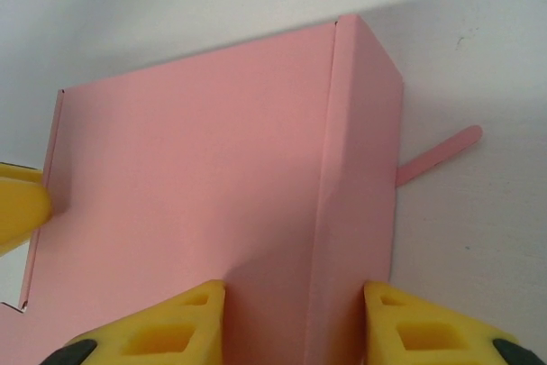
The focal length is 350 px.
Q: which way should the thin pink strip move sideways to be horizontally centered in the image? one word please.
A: left
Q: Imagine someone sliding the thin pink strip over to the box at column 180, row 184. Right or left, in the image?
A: left
